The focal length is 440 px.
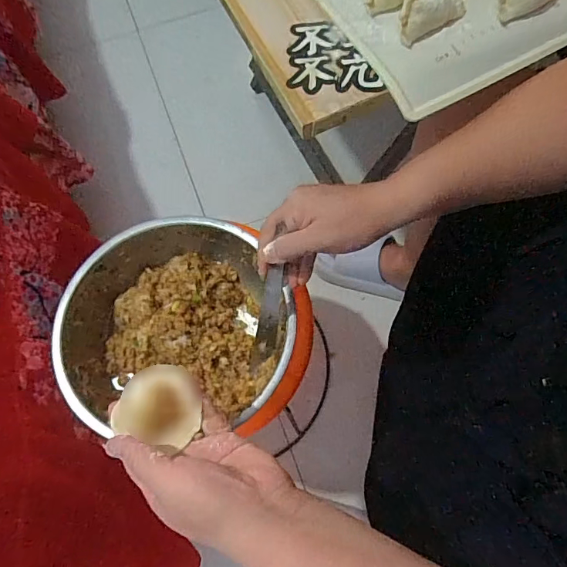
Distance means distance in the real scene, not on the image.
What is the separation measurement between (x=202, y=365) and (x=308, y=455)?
362 millimetres

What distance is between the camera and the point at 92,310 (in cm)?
47.6

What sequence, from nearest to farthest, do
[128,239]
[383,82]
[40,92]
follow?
1. [383,82]
2. [128,239]
3. [40,92]

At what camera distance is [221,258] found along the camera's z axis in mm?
512

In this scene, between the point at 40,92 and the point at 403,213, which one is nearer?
the point at 403,213

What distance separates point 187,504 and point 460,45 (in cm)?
37.5

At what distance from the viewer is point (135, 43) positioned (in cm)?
110.0

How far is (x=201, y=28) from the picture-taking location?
997 millimetres

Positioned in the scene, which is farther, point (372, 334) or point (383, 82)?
point (372, 334)

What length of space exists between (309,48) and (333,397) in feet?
1.899

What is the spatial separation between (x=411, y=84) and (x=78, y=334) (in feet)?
1.280

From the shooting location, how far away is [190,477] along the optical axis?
26.0 cm

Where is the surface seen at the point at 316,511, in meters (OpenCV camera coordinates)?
(0.020, 0.136, 0.261)

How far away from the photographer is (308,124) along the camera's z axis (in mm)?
328

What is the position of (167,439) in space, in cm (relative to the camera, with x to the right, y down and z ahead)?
(-8.3, 11.2, 32.1)

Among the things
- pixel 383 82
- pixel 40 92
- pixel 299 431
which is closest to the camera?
pixel 383 82

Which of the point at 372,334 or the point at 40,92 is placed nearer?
the point at 372,334

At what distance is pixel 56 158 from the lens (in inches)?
31.35

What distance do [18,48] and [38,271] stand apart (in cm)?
50.2

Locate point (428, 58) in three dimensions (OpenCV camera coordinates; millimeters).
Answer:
(111, -172, 337)

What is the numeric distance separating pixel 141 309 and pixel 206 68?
0.792 meters

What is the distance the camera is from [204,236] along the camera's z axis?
1.597 feet

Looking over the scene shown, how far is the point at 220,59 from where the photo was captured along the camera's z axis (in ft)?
3.416
